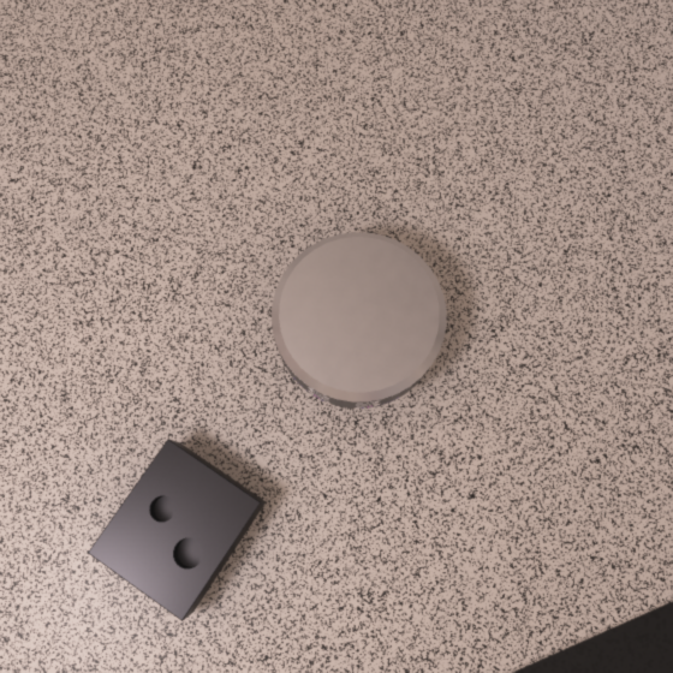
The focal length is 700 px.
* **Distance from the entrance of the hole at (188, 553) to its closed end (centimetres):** 0.9cm
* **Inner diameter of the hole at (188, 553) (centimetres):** 1.4cm
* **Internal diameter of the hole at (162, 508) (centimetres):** 1.2cm
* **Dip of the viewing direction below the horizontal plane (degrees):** 77 deg
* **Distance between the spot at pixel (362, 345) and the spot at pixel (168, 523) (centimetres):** 12.2cm
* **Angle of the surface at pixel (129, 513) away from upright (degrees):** 90 deg
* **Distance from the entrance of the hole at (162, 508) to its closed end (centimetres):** 0.9cm
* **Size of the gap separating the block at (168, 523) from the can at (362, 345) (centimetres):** 5.7cm
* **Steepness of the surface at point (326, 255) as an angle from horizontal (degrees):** 0 deg
